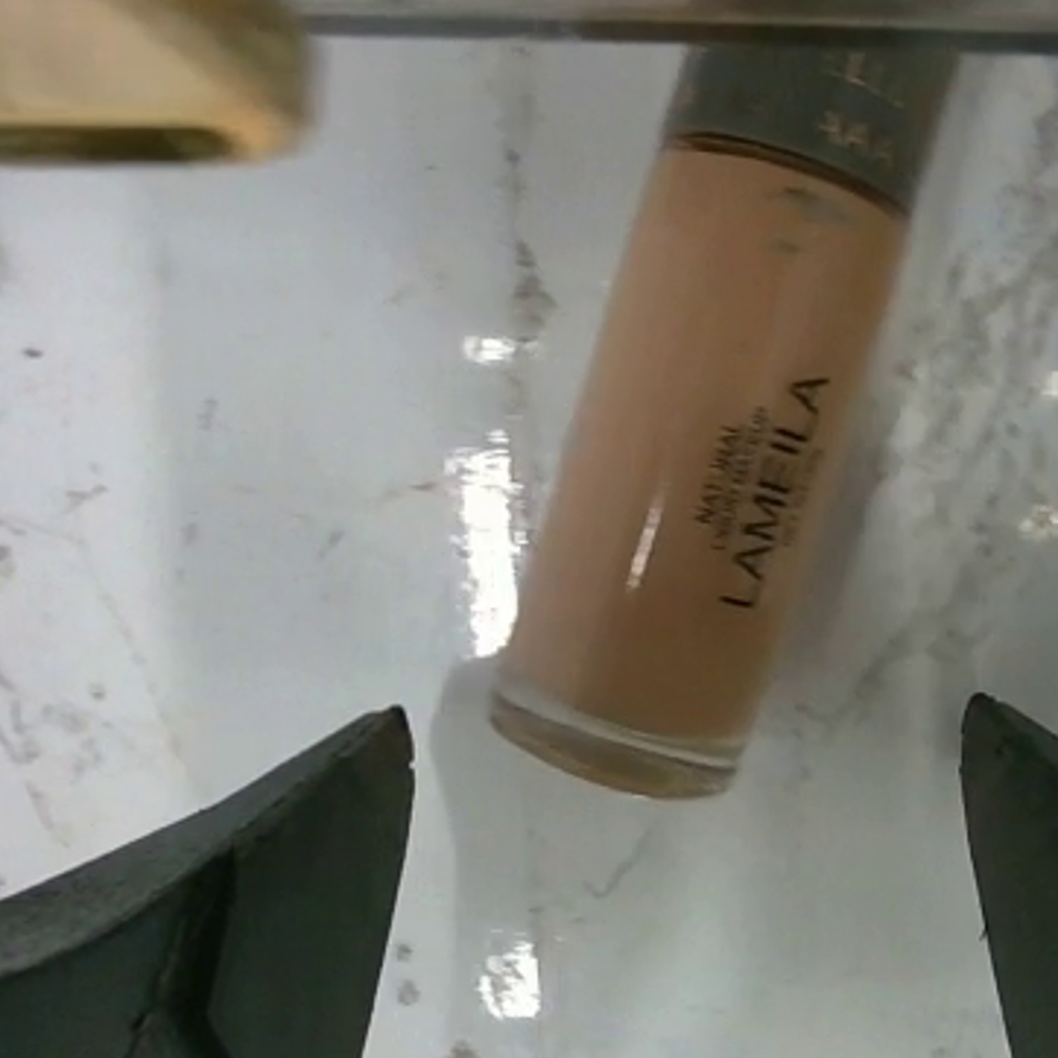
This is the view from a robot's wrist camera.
(1) how big is the peach-tan tube at column 673, row 547 lengthwise
Solution: 0.087 metres end to end.
(2) Does the width of the peach-tan tube at column 673, row 547 exceed 0.01 metres? Answer yes or no.
Solution: Yes.
